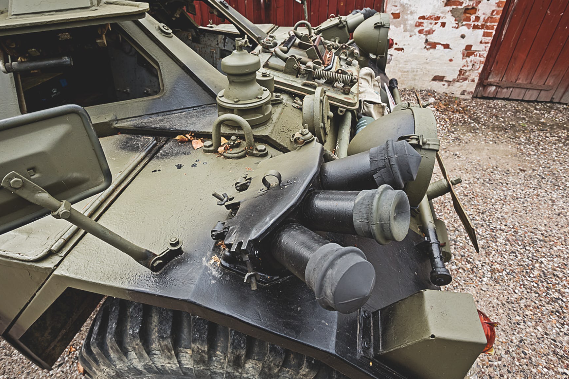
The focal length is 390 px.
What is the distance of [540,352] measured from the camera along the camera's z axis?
110 inches

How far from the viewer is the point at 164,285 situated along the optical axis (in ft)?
4.55

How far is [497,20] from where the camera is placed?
585 cm

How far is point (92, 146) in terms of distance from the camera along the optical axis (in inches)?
44.2

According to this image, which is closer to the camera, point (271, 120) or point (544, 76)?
point (271, 120)

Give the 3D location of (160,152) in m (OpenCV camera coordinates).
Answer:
(-0.68, -0.20, 2.09)

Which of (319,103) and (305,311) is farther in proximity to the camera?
(319,103)

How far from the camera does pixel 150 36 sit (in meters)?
2.36

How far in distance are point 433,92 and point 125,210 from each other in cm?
631

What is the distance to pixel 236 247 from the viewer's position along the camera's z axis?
1.23 m

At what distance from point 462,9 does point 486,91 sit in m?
1.50

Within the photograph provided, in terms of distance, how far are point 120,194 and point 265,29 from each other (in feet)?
10.9

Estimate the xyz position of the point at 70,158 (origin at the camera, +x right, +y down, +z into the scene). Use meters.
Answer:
(-0.61, -0.09, 1.08)

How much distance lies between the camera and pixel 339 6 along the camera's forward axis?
6613mm

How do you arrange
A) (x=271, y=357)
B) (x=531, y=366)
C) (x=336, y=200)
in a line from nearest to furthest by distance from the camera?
(x=336, y=200) < (x=271, y=357) < (x=531, y=366)

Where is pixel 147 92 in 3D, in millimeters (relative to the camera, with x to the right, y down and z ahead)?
(-965, -682, 2678)

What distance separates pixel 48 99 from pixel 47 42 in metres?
0.82

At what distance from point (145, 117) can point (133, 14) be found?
0.64m

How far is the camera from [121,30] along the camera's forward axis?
2.28m

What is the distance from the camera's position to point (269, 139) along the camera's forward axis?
6.84 ft

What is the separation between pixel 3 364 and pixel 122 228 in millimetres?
1926

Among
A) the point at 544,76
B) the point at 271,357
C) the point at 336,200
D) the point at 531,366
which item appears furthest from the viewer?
the point at 544,76

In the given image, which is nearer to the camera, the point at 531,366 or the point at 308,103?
the point at 308,103
